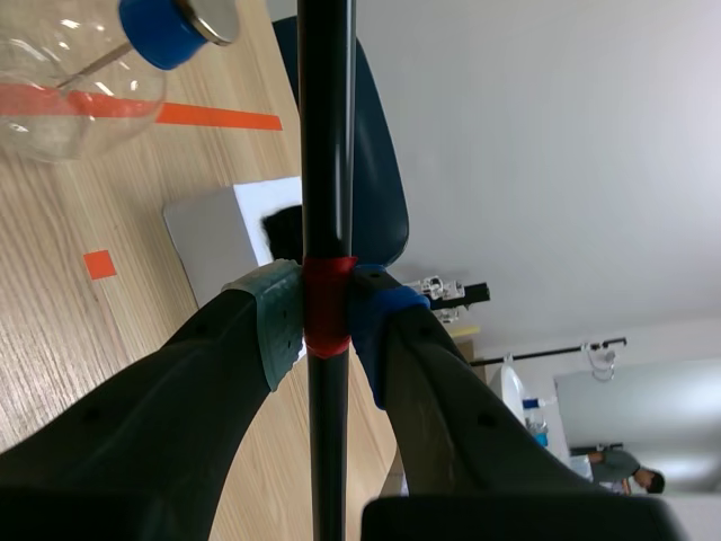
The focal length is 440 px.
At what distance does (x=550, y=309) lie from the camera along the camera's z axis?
244.7 centimetres

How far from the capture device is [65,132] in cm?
27.0

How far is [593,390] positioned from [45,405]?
9.554 feet

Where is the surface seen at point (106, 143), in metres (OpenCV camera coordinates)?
(-0.177, -0.084, 0.296)

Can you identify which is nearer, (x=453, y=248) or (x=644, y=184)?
(x=644, y=184)

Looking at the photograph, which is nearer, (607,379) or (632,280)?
(632,280)

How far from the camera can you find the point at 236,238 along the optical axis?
35.6cm

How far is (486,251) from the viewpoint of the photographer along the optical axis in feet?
6.782

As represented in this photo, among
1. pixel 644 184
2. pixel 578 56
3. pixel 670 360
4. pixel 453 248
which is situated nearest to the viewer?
pixel 578 56

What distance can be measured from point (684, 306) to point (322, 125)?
281.3 centimetres

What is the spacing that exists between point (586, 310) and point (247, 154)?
238.6cm

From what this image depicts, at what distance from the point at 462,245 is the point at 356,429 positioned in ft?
5.025

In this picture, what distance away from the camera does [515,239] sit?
198.4 cm

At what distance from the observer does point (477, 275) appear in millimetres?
2225

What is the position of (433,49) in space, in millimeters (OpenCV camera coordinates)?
(199, -665, 1331)

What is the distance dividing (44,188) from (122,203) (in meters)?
0.057

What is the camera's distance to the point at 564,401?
2699 millimetres

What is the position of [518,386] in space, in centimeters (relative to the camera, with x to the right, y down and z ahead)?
(89.5, 70.0, 260.4)

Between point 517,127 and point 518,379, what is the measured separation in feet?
5.422

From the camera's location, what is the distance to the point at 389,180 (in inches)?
31.47

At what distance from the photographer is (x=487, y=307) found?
2464 mm

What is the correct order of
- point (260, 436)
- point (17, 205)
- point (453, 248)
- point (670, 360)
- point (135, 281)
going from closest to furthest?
point (17, 205) < point (135, 281) < point (260, 436) < point (453, 248) < point (670, 360)

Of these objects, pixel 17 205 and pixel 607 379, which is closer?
pixel 17 205
